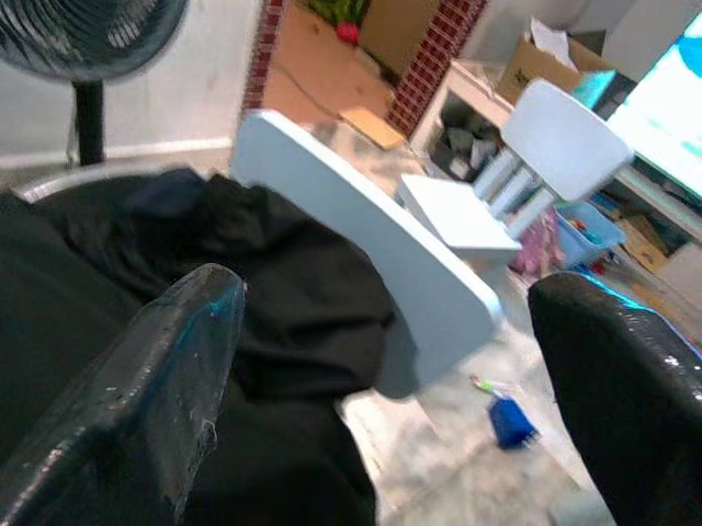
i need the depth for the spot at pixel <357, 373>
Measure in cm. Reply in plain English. It's 35.0 cm away.
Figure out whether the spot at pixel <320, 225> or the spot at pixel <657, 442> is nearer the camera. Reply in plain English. The spot at pixel <657, 442> is the nearer one.
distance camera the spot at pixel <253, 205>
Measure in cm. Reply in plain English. About 44.8 cm.
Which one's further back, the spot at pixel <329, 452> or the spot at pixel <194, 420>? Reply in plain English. It's the spot at pixel <329, 452>.
